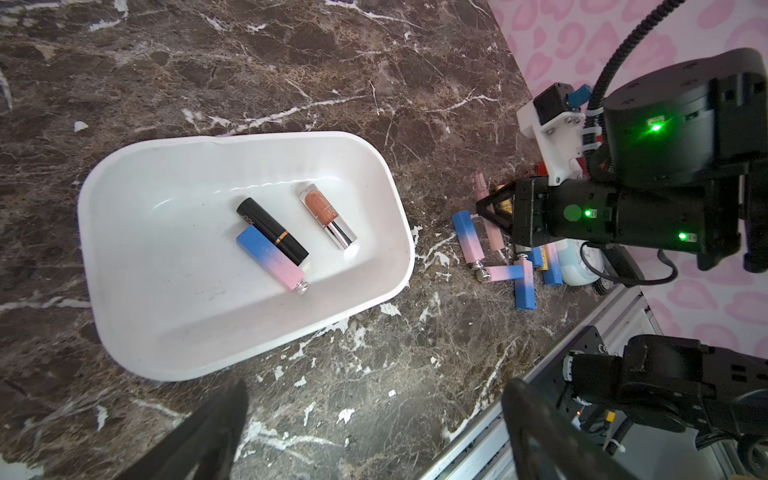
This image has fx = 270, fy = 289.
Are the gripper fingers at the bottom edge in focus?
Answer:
No, they're blurry.
The storage box at (387, 199), left or right of the fingertips, and how much?
Answer:
I'd say 1.3 cm right.
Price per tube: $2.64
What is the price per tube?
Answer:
$2.64
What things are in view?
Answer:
A white tray holding three small tubes, more small tubes on a dark marbled surface, black robot arms, and a pink heart-patterned surface.
Question for the scene: gripper goes 17 cm ahead in its facing direction — is the storage box at (387, 199) still beyond it? Yes or no?
Answer:
yes
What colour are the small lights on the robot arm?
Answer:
Green.
